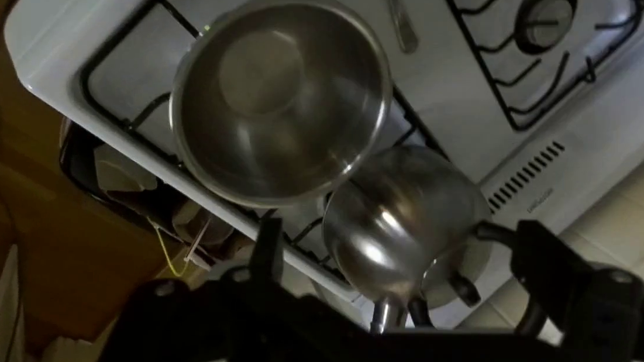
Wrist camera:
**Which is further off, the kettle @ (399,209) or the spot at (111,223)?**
spot at (111,223)

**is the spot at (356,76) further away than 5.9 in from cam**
yep

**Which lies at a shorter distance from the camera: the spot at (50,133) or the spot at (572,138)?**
spot at (572,138)

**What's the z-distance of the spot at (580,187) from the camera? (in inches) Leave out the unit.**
23.0

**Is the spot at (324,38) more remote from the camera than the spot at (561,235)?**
nope

